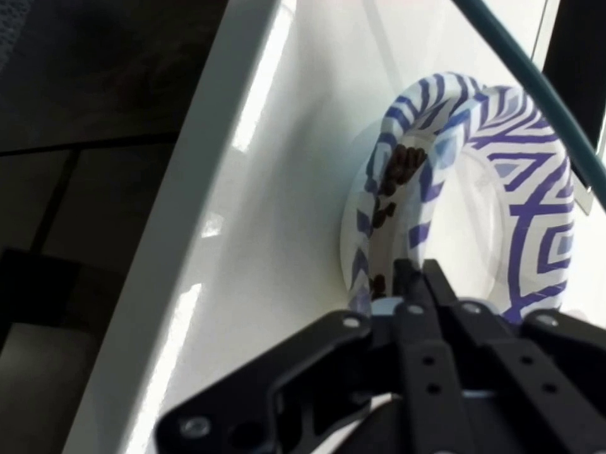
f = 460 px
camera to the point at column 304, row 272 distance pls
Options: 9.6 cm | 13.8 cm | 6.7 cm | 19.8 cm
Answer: 19.8 cm
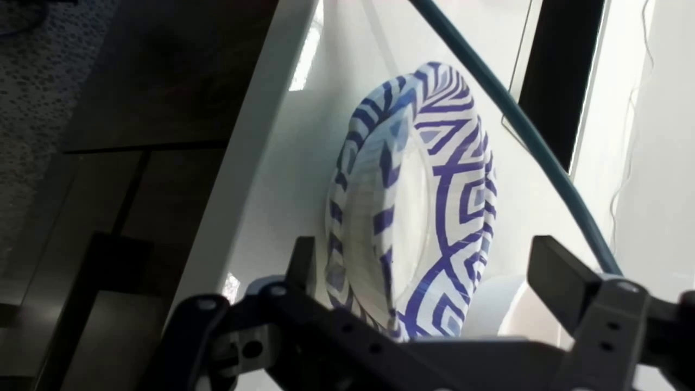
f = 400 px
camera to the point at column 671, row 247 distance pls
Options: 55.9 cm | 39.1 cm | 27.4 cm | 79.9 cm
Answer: 55.9 cm
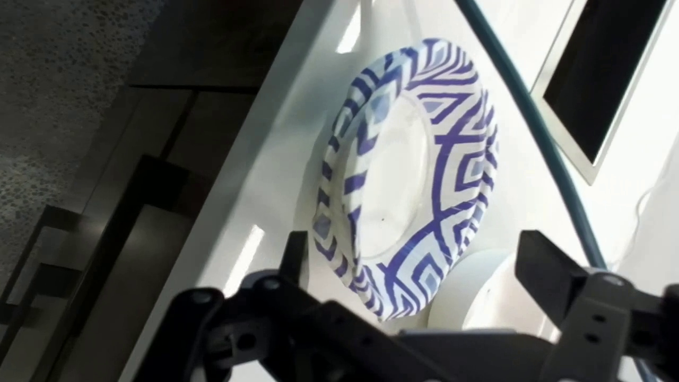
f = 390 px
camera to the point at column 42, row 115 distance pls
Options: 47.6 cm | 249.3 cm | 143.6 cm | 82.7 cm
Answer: 82.7 cm
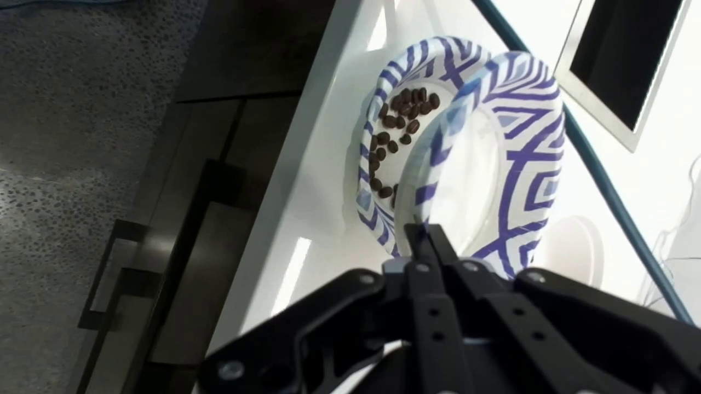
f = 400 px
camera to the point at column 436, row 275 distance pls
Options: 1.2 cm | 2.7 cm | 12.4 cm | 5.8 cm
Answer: 12.4 cm
